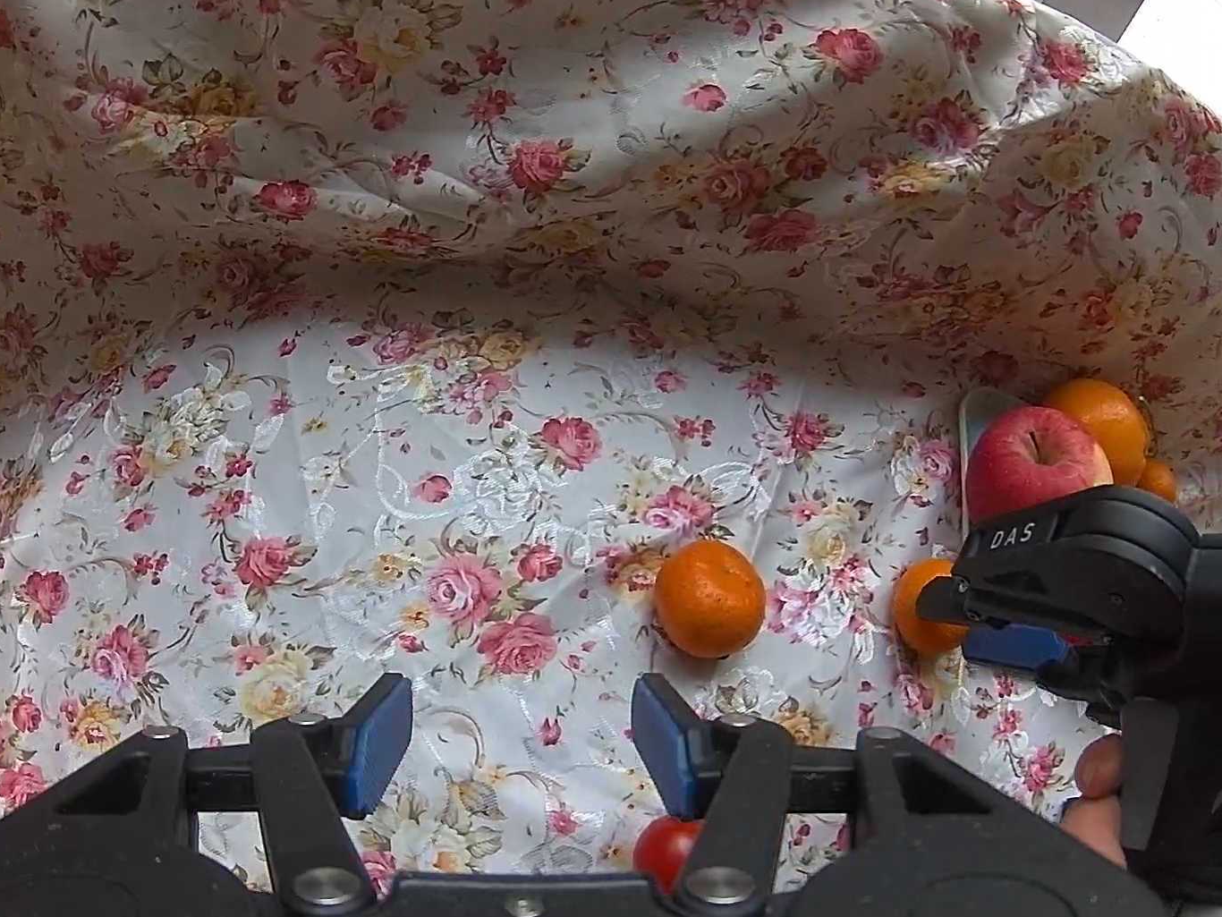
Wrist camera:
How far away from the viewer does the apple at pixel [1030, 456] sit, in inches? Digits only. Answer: 9
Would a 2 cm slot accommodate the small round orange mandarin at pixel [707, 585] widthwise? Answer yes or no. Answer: No
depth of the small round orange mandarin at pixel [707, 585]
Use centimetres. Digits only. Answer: 23
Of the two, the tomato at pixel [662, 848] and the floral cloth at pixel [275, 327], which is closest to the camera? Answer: tomato
